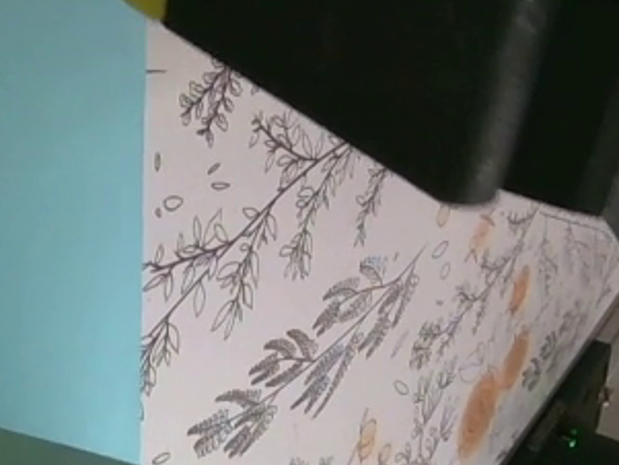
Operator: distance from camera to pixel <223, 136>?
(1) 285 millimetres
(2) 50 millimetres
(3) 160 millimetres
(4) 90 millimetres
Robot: 3
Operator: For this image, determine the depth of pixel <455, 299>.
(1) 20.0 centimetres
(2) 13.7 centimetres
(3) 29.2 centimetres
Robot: 3
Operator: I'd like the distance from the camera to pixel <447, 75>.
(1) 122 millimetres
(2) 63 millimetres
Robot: 2
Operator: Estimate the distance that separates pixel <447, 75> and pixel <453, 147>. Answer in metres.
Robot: 0.006 metres.
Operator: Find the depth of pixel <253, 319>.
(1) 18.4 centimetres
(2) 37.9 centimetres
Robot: 1
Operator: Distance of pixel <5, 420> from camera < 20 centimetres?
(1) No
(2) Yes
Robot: 2
